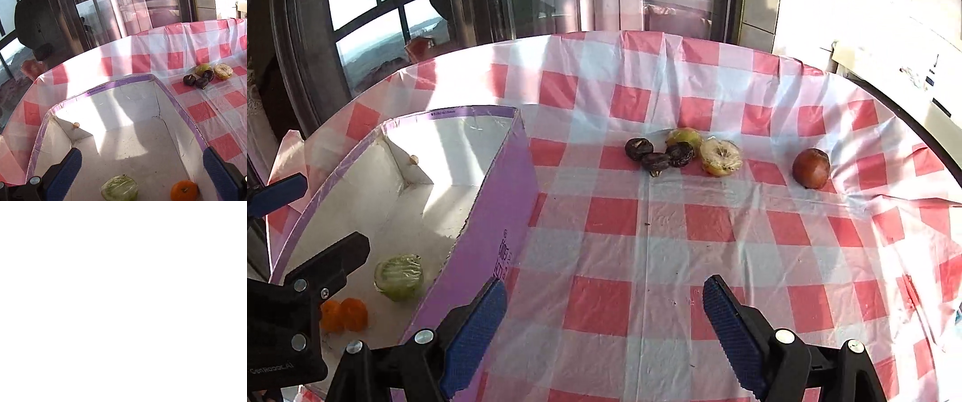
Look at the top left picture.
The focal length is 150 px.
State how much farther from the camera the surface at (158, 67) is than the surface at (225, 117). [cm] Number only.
15.0
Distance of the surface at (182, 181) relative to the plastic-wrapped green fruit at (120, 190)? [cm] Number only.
10.1
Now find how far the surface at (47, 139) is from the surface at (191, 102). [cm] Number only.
34.7
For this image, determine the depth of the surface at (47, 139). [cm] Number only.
26.8
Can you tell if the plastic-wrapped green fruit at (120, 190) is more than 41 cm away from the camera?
nope
